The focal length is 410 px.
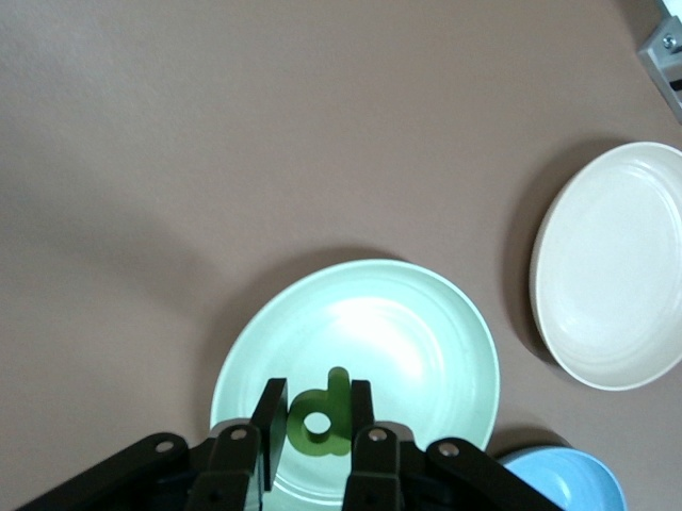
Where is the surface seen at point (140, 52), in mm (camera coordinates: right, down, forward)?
(-114, -115, 228)

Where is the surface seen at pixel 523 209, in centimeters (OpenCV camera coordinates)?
(13.8, -3.9, 31.7)

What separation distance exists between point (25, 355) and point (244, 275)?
12.8cm

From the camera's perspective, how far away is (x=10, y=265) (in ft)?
0.73

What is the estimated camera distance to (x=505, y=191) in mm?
310

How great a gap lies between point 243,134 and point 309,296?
0.350 feet

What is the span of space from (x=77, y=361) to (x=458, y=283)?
0.832 feet

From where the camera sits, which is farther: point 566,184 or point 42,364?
point 566,184

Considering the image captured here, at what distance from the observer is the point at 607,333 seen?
0.35m

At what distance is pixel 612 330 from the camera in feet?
1.16

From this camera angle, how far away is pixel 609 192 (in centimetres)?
33.2

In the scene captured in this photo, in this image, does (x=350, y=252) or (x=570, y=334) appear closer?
(x=350, y=252)

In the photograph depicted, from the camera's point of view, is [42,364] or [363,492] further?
[42,364]

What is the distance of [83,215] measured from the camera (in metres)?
0.23

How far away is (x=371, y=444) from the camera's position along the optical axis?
11.4cm

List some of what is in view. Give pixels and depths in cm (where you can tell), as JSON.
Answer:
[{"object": "green plate", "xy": [426, 318], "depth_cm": 29.4}, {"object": "green letter", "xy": [322, 415]}]

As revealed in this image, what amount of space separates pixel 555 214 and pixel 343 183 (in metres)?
0.16

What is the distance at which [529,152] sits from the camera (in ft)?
1.02
